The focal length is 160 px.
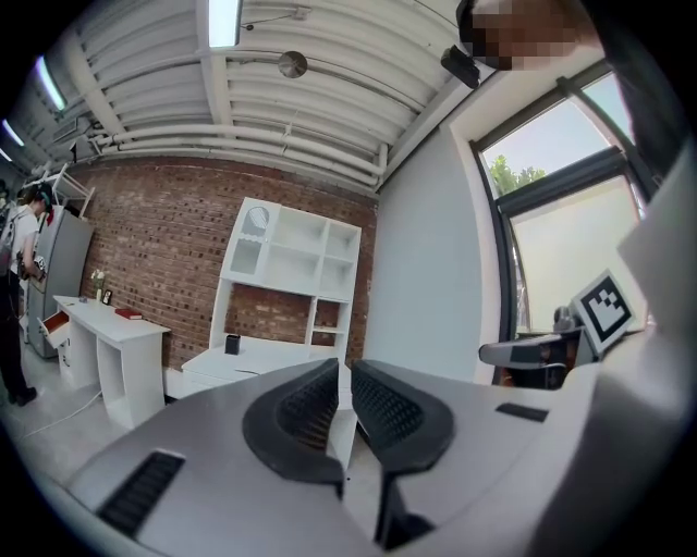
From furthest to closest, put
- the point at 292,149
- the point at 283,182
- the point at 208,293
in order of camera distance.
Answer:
1. the point at 283,182
2. the point at 292,149
3. the point at 208,293

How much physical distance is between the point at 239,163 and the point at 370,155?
149.3 cm

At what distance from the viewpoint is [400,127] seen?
1288mm

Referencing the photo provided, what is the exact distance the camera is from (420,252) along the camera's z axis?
112.6 centimetres

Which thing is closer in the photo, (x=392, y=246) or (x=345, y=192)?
(x=392, y=246)

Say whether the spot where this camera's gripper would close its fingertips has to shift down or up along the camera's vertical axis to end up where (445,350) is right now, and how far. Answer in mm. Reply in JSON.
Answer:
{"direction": "down", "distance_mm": 352}

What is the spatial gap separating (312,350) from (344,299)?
0.537m

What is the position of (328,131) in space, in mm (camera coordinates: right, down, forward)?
(-209, -1525, 1369)

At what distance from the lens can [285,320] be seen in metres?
1.387

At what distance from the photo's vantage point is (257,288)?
1.338 m

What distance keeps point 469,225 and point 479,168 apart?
23.72 inches

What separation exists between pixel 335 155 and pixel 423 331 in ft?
5.304

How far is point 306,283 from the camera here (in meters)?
1.435

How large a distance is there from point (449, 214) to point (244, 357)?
1652mm

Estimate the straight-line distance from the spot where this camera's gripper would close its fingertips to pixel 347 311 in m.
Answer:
1.206

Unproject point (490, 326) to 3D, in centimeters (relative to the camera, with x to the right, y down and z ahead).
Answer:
(73.4, 25.7, 67.4)

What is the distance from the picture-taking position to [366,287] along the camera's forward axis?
1.717 metres

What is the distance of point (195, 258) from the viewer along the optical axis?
116.5 centimetres

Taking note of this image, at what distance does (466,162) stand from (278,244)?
1470 mm

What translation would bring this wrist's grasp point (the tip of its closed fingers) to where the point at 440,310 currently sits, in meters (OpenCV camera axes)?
(0.532, 0.143, 0.772)

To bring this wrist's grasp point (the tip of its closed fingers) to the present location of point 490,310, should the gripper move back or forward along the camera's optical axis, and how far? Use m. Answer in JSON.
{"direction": "forward", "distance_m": 0.576}

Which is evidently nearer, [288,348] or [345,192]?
[288,348]

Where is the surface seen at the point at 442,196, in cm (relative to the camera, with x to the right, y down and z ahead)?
(65.7, -56.6, 98.8)

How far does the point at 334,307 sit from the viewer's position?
5.117ft

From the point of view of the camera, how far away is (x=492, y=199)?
31.85 inches

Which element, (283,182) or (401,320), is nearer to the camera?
(401,320)

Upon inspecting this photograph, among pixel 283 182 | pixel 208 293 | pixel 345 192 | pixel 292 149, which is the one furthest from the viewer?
pixel 345 192
